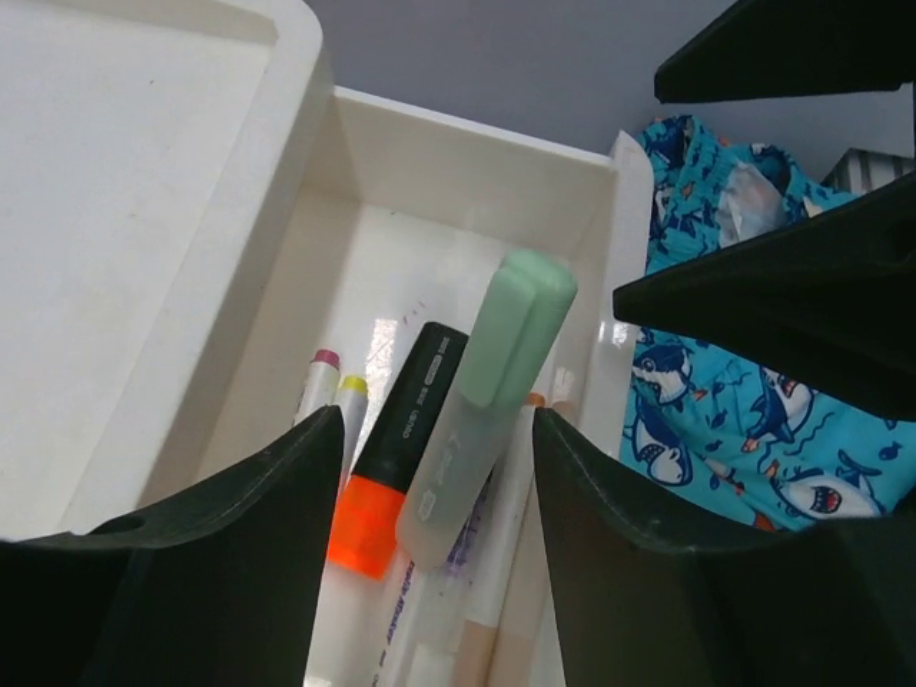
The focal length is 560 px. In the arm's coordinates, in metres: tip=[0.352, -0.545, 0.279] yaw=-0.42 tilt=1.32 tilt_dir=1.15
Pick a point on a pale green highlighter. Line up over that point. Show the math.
Pale green highlighter: pixel (530, 296)
Spot straight below the gripper: (439, 452)
Offset right in the image ≈ 0.024 m
Offset up in the image ≈ 0.028 m
Image right, in the arm's axes = (cos(yaw), sin(yaw)) = (cos(-0.42), sin(-0.42)) = (0.913, -0.408)
Image up, in the arm's axes = (-sin(yaw), cos(yaw)) = (0.408, 0.913)
Move = offset right × image right + offset up × image up = 0.024 × (0.913, -0.408) + 0.028 × (0.408, 0.913) = (0.033, 0.016) m
Target = tip + move = (0.352, -0.545) + (0.033, 0.016) = (0.385, -0.529) m
Distance to move = √(0.033² + 0.016²) = 0.037 m
Lined up to begin with (within 0.02 m)? 0.037 ≥ 0.02, so no
